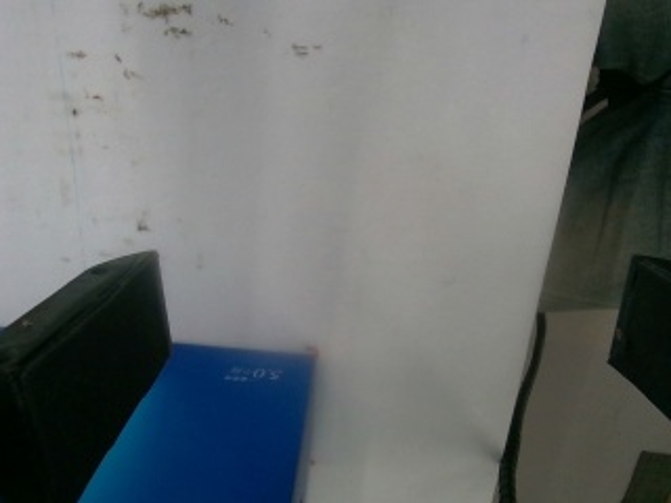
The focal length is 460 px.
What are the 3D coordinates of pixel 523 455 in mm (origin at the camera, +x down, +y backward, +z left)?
(513, -1126, -471)

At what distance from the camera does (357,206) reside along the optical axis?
0.28m

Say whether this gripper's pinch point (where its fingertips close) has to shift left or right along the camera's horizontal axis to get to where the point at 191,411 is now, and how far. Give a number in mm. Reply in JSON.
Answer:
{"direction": "left", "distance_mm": 90}

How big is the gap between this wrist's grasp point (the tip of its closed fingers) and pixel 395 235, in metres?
0.17

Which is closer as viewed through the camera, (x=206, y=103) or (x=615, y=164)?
(x=206, y=103)

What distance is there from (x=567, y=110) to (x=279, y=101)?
0.542 ft

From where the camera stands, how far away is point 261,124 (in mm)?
267

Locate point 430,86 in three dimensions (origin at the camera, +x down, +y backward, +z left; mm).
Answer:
(-93, -257, -54)

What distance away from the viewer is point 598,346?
3.341ft

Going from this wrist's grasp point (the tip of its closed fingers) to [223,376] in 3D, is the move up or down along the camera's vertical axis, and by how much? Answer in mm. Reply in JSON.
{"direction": "down", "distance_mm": 69}

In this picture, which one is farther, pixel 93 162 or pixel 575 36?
pixel 93 162

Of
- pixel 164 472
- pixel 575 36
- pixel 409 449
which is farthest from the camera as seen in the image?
pixel 409 449

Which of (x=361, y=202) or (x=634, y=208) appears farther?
(x=634, y=208)

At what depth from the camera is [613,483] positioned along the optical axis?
3.769 feet

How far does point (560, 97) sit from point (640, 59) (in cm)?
19.6

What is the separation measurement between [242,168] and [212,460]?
0.527 feet

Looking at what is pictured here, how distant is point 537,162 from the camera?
0.878 ft

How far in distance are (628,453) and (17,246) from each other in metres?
1.35

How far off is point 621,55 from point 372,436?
0.38 m

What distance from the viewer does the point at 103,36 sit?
0.26 metres

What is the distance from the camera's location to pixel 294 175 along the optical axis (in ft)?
0.90

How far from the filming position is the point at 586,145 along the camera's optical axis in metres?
0.46

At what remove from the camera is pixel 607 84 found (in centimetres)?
44.6

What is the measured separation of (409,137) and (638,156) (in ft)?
0.94

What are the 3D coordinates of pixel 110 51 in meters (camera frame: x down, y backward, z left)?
(-0.113, -0.257, 0.127)

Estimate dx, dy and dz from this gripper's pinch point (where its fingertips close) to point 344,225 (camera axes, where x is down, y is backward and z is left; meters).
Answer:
(-0.024, -0.171, 0.006)

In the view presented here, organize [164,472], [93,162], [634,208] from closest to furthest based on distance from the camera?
[164,472] → [93,162] → [634,208]
